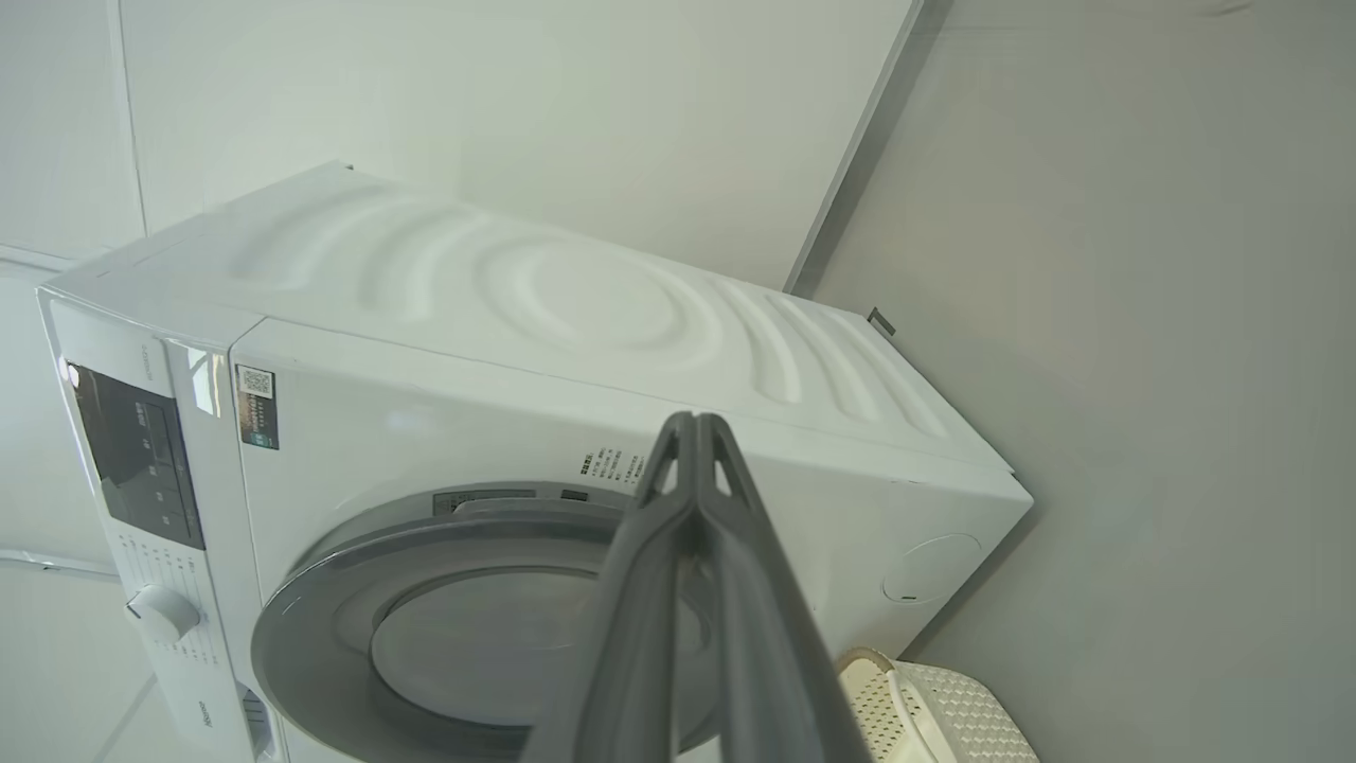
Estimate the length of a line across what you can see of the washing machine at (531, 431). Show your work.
Real size ≈ 85.0 cm
Opposite edges: (113, 547), (878, 335)
Apparent size = √((878 - 113)² + (547 - 335)²) = 794 px
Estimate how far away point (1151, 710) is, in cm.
37.9
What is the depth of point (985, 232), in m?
0.675
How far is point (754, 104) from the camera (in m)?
0.820
